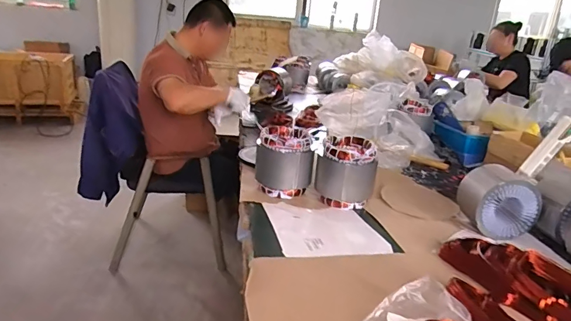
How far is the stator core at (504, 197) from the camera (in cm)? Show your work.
Opposite edges: (456, 201), (542, 202)
Actual span ≈ 21.1 cm
Apparent span = √((542 - 456)² + (202 - 201)²) = 86 px
Focal length ≈ 410 px
Distance = focal length × actual span / apparent span = 410 × 21.1 / 86 = 100.6 cm
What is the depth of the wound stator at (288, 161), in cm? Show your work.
Opposite edges: (284, 125), (284, 198)
Actual span ≈ 20.1 cm
Apparent span = 198 - 125 = 73 px
Distance = focal length × actual span / apparent span = 410 × 20.1 / 73 = 112.9 cm
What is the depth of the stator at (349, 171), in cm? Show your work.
Opposite edges: (346, 135), (346, 209)
Actual span ≈ 19.6 cm
Apparent span = 209 - 135 = 74 px
Distance = focal length × actual span / apparent span = 410 × 19.6 / 74 = 108.6 cm
